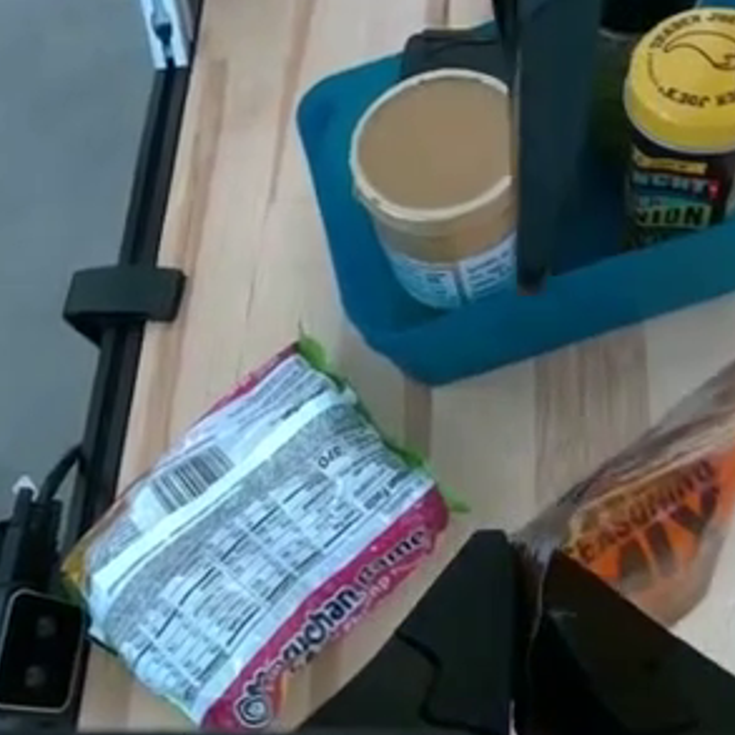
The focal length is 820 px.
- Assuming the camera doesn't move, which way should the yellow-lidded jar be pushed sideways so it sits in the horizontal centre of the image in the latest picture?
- left
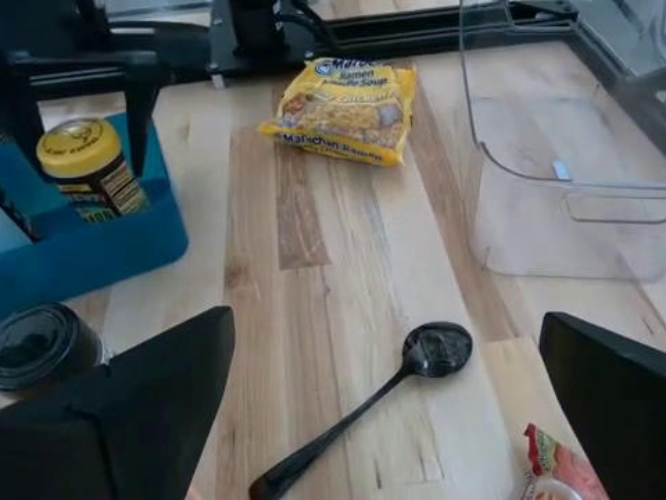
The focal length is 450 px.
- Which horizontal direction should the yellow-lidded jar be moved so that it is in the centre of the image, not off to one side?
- right
